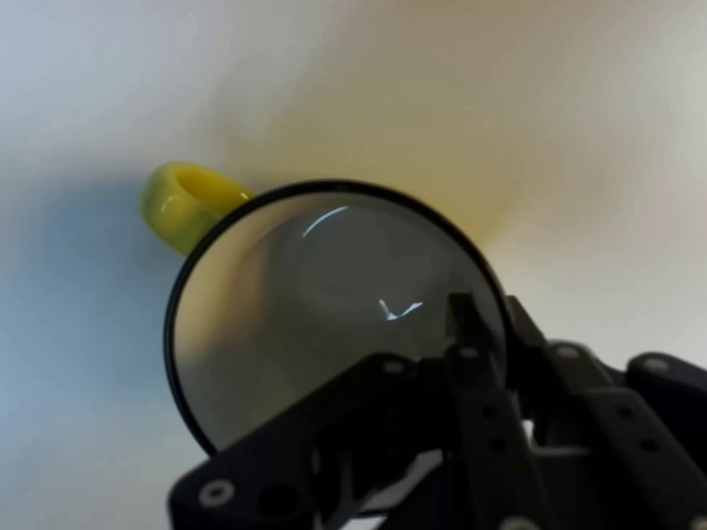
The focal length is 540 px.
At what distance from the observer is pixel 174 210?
7.18 inches

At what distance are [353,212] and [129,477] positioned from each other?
0.176 metres

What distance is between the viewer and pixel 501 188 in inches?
8.42

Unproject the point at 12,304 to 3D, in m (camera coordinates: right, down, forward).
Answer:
(-0.153, 0.018, 0.254)

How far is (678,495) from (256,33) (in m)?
0.203

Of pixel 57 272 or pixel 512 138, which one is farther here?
pixel 57 272

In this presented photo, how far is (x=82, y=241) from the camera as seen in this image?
0.795 feet

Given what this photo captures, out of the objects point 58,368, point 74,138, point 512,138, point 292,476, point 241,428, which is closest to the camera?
point 292,476

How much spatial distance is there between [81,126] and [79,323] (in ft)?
0.286

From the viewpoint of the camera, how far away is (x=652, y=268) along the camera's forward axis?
0.214 m

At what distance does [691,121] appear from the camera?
0.652 ft

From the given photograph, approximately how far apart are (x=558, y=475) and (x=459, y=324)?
5.9 centimetres

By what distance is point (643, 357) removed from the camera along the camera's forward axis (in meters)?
0.120

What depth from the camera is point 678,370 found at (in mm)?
114

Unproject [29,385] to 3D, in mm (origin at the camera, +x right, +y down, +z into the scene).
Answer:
(-151, 56, 263)

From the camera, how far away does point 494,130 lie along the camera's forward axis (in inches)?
8.23

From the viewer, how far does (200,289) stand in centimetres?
16.8

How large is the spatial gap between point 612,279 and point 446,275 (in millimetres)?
72

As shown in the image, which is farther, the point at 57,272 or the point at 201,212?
the point at 57,272

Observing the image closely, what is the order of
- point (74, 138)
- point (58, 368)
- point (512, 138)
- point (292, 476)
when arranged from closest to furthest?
point (292, 476), point (512, 138), point (74, 138), point (58, 368)

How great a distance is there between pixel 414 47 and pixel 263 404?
14.3 cm

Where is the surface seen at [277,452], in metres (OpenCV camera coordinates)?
(-0.013, 0.033, 0.095)

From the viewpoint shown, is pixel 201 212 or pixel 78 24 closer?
pixel 201 212
